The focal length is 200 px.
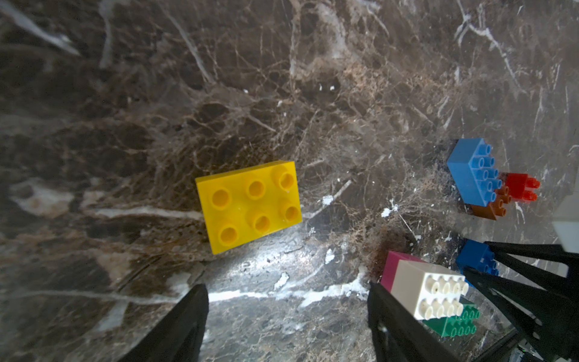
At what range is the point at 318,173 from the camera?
13.6 cm

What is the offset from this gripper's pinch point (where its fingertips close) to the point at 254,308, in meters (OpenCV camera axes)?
(-0.020, 0.023, 0.030)

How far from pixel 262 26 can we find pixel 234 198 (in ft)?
0.288

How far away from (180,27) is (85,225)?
9.1cm

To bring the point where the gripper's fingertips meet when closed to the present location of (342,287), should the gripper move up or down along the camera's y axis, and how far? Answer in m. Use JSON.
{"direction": "down", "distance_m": 0.027}

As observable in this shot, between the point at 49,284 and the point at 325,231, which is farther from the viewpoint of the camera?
the point at 325,231

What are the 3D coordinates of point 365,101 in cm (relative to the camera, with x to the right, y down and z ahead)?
(5.7, -5.4, 14.7)

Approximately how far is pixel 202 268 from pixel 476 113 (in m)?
0.298

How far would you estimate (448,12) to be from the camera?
180mm

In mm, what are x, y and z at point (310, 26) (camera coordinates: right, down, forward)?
(14, -87, 122)

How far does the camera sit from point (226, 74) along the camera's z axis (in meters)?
0.104

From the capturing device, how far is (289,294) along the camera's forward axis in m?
0.136

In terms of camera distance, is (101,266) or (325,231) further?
(325,231)

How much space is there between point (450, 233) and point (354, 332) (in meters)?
0.149

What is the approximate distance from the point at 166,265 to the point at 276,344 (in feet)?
0.295

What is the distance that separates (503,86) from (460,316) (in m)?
0.252

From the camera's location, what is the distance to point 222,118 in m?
0.105

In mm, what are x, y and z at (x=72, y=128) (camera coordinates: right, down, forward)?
(-85, -20, 80)

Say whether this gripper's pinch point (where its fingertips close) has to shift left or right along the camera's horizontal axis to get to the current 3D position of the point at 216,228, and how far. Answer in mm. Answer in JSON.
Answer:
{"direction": "left", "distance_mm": 31}

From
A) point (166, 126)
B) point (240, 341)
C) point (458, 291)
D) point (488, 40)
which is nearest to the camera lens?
point (166, 126)

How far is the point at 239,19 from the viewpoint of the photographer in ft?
0.340

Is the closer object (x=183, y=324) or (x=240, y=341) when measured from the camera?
(x=183, y=324)

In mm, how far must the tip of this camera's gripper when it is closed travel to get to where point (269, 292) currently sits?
39

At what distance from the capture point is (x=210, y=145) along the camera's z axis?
10.4 cm

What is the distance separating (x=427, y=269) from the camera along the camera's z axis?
0.485 ft

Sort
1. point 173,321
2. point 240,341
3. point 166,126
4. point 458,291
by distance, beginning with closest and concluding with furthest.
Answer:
1. point 173,321
2. point 166,126
3. point 240,341
4. point 458,291

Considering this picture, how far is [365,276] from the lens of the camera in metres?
0.168
